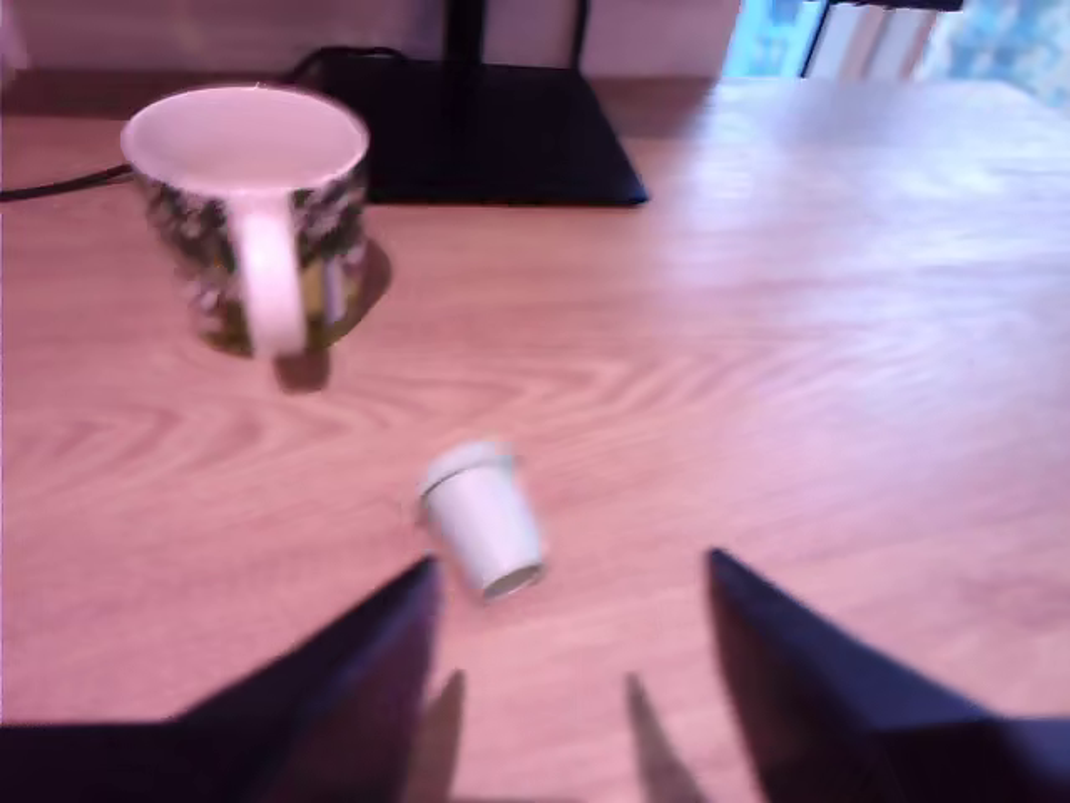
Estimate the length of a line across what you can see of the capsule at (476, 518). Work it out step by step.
Real span ≈ 5.0 cm
Endpoints: (451, 451), (506, 595)
Span in pixels = √((506 - 451)² + (595 - 451)²) = 154 px
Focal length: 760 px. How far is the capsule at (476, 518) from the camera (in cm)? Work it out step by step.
Depth = focal length × real span / span in pixels = 760 × 5.0 / 154 = 24.7 cm
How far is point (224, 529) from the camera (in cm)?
25.3
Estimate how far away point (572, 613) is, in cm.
24.7
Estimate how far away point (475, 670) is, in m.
0.229
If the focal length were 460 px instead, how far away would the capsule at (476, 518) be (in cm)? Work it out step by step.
Depth = focal length × real span / span in pixels = 460 × 5.0 / 154 = 14.9 cm
